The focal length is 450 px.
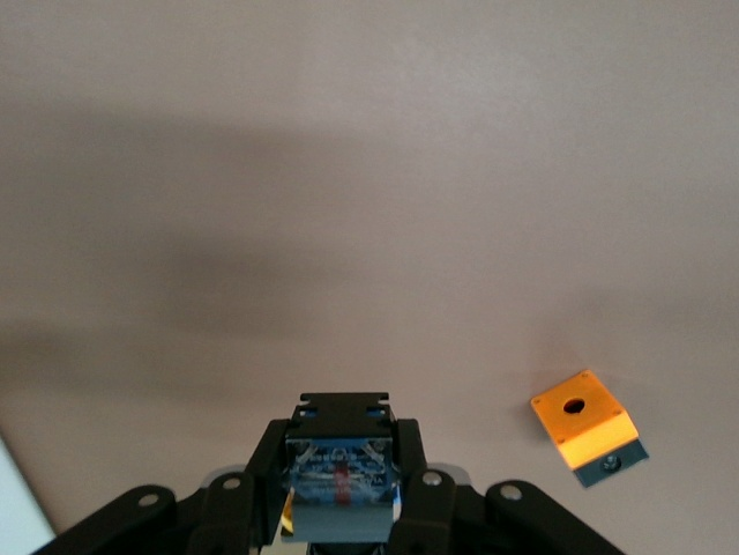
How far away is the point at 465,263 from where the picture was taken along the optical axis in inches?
16.81

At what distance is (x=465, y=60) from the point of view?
36.3 centimetres

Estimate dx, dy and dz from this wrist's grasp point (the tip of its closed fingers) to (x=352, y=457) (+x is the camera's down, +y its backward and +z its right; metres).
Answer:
(-0.007, 0.031, 0.005)

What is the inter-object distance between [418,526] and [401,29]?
0.363 metres

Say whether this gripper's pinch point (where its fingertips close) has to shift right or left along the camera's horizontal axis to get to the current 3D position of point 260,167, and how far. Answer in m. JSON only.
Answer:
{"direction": "left", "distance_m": 0.087}

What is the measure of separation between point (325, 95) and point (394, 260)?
158mm

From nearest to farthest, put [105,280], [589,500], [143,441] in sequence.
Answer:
1. [105,280]
2. [143,441]
3. [589,500]

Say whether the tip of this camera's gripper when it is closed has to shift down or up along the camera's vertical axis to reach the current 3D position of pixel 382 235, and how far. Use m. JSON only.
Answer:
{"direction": "up", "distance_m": 0.101}

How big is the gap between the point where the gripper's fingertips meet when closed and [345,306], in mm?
279

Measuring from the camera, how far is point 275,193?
0.400 meters

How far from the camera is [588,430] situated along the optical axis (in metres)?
0.412

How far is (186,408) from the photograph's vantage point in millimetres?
480

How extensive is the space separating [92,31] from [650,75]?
0.455 m

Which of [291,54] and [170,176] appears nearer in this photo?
[291,54]

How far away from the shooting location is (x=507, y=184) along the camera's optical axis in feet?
1.316

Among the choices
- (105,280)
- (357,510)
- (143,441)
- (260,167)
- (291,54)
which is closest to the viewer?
(357,510)

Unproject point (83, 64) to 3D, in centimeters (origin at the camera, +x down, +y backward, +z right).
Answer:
(-17.4, -35.9, -23.4)

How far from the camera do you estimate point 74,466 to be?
504 mm

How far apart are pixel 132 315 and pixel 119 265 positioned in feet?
0.170

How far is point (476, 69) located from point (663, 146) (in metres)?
0.182

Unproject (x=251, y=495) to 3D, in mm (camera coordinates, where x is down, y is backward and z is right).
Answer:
(54, -111, -30)

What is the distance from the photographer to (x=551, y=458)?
51.7 centimetres

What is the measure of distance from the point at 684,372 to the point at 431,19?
17.36 inches

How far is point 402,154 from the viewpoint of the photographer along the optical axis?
38.9cm

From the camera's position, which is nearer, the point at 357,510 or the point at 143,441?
the point at 357,510

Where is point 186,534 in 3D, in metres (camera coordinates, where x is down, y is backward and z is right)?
(0.061, -0.105, -0.044)

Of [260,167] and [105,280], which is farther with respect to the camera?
[105,280]
